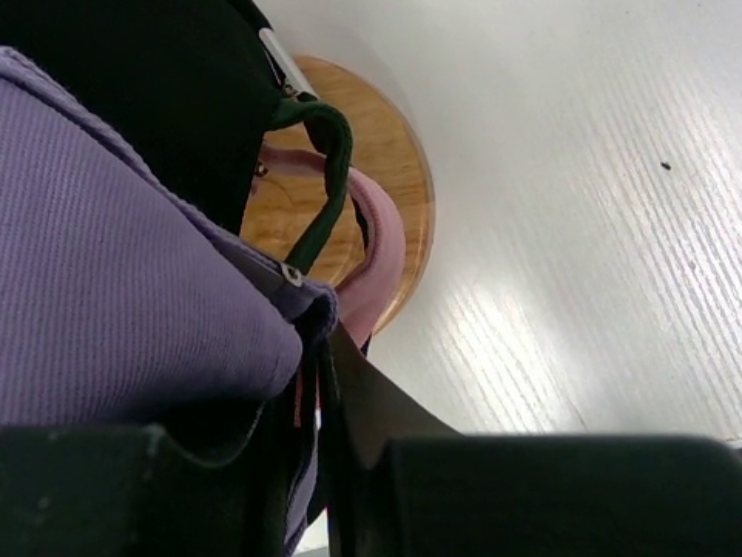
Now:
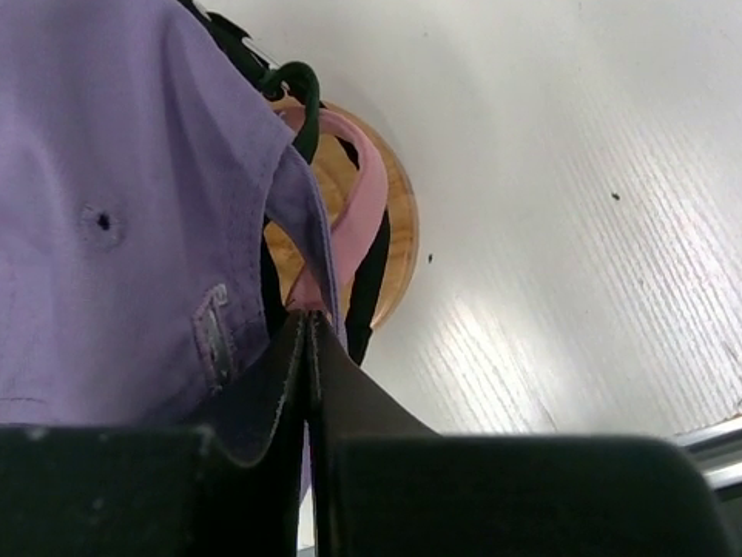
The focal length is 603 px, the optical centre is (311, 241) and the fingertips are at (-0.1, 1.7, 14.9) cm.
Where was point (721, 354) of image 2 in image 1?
out of view
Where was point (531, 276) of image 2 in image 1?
[562, 259]
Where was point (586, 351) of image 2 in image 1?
[625, 344]
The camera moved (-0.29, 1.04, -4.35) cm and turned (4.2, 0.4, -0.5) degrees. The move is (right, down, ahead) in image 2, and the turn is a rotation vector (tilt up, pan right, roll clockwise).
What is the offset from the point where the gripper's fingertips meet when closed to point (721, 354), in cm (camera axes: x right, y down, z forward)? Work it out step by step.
Match in image 1: out of view, so can't triangulate
Depth: about 29.2 cm
Right of the camera: about 20.2 cm
Down from the camera: about 5.6 cm
Offset = (right, down, depth) - fingertips = (20.2, 5.6, 29.2) - (-0.1, 1.7, 14.9) = (20.3, 3.9, 14.3) cm
Between the fingers? no
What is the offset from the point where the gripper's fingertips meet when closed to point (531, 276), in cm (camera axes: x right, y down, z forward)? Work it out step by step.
Match in image 1: (562, 259)
Lens distortion: small
Without the rotation = (562, 259) rotated by (-4.2, -0.4, 0.5) degrees = (558, 305)
Shift in y = 305 - 276 = 29 px
Pixels from centre = 305 - 241 = 64 px
Depth = (focal length * move down - pixels from centre * move ahead) / shift = (603 * 1.04 - 64 * (-4.35)) / 29 = (627.12 - (-278.4)) / 29 = 905.52 / 29 = 31.2 cm
Right of the camera = (x - centre x) * depth / focal length = (531 - 311) * 31.2 / 603 = 11.4 cm
Down from the camera = (y - centre y) * depth / focal length = (276 - 241) * 31.2 / 603 = 1.8 cm
Offset = (right, down, depth) - fingertips = (11.4, 1.8, 31.2) - (-0.1, 1.7, 14.9) = (11.5, 0.1, 16.3) cm
Between the fingers? no
